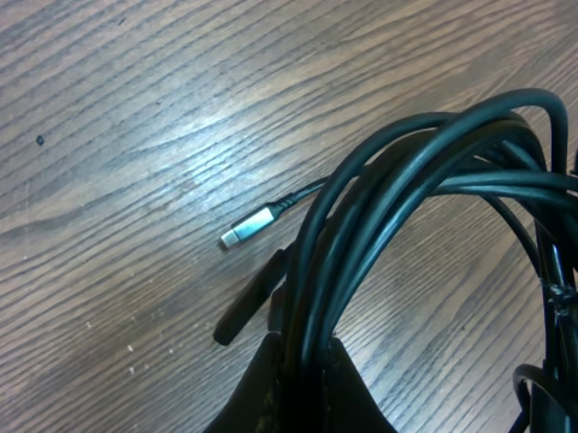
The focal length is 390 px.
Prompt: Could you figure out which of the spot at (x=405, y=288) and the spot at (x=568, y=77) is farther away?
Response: the spot at (x=568, y=77)

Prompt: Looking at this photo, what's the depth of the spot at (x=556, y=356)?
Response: 118 mm

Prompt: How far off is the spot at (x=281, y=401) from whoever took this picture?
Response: 77 mm

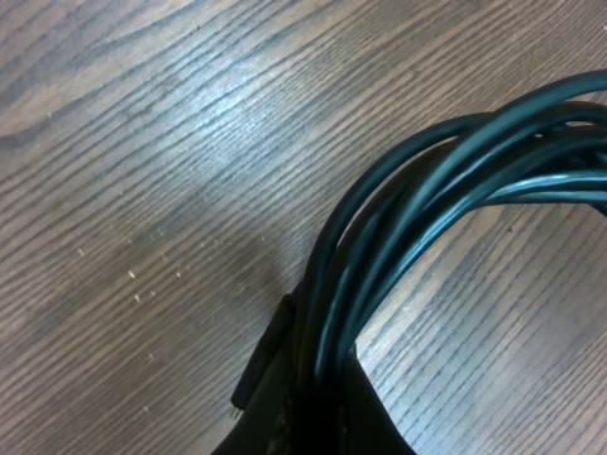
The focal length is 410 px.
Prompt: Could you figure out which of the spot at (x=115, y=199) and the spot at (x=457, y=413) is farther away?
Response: the spot at (x=457, y=413)

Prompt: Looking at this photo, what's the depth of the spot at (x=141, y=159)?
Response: 184 mm

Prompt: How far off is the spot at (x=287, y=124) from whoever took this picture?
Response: 195 mm

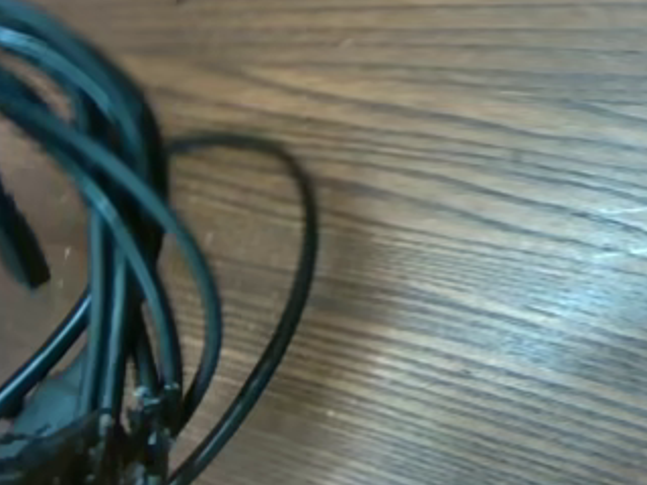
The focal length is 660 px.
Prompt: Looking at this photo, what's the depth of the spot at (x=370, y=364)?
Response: 223 mm

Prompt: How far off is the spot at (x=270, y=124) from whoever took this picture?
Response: 252 mm

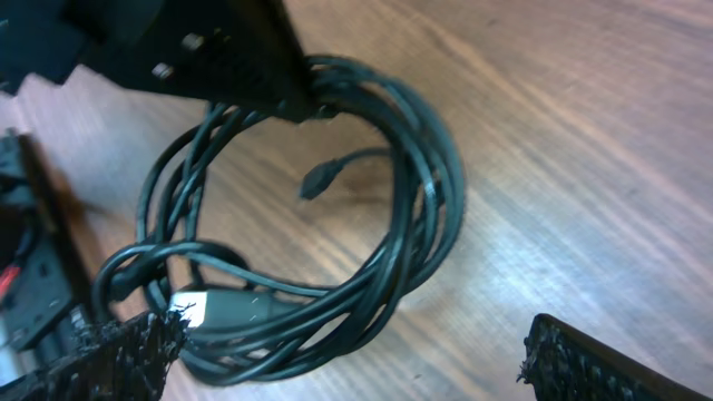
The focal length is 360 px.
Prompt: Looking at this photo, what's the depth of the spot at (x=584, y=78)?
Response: 244 mm

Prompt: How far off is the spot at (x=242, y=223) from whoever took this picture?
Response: 293 mm

